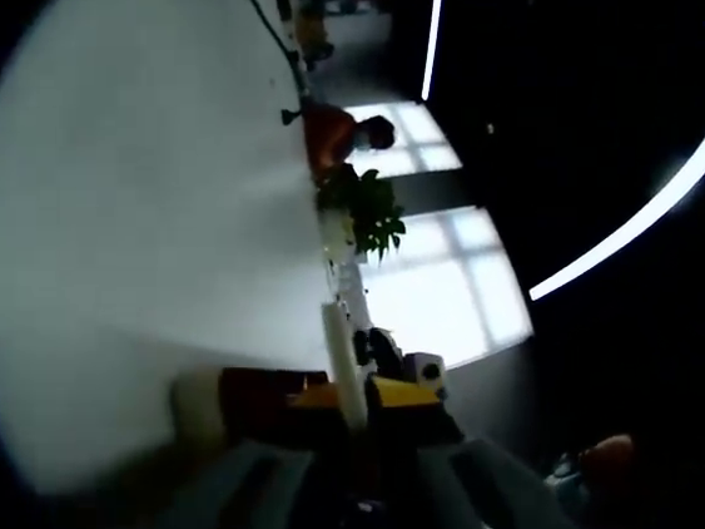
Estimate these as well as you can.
**Of the surface at (466, 286) and the surface at (258, 67), which lies nearer to the camera?
A. the surface at (258, 67) B. the surface at (466, 286)**
A

**Is the surface at (386, 49) less than 210 centimetres from the camera?
A. Yes B. No**
B

**what depth is the surface at (358, 72) at
A. 393 centimetres B. 920 centimetres C. 601 centimetres**
A

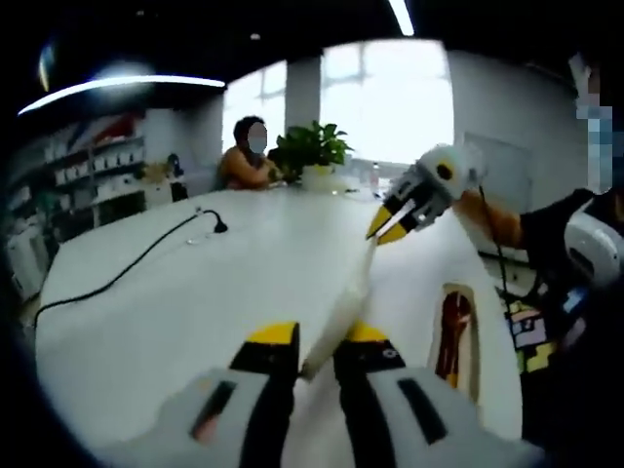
**Of the surface at (453, 199) and the surface at (255, 107), which lies nearer to the camera?
A. the surface at (453, 199) B. the surface at (255, 107)**
A

**Is the surface at (235, 160) less than 300 centimetres from the camera?
A. No B. Yes**
B

**what depth is the surface at (258, 229) at
A. 49 centimetres B. 94 centimetres**
A

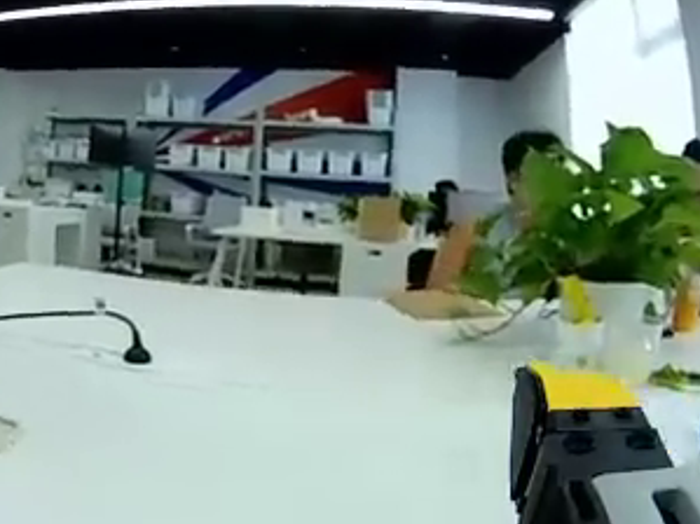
**Of the surface at (457, 349) and the surface at (518, 113), which lies nearer to the camera?
A. the surface at (518, 113) B. the surface at (457, 349)**
B

**Is the surface at (1, 174) less than 800 centimetres from the camera?
A. Yes B. No**
A

**what depth is the surface at (532, 19) at
A. 392 centimetres B. 239 centimetres C. 146 centimetres D. 643 centimetres**
A

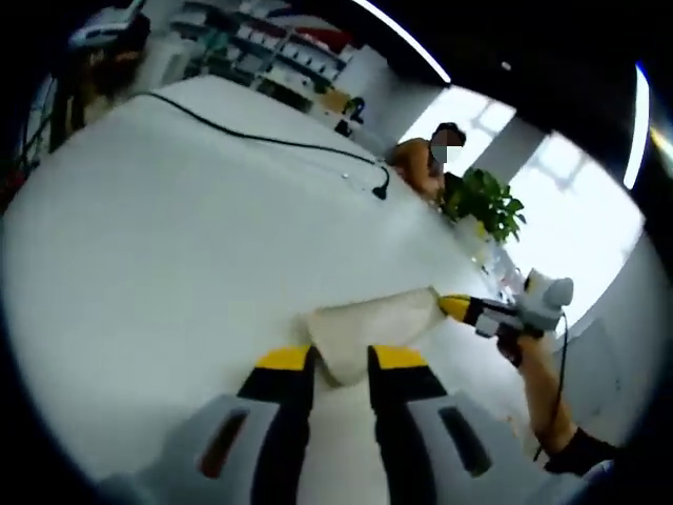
**Of the surface at (411, 261) and the surface at (487, 297), which lies nearer to the camera?
A. the surface at (411, 261) B. the surface at (487, 297)**
A

**Is the surface at (491, 298) less than 150 centimetres from the camera?
A. No B. Yes**
B

**what depth is the surface at (415, 132) at
A. 173 centimetres B. 347 centimetres**
B

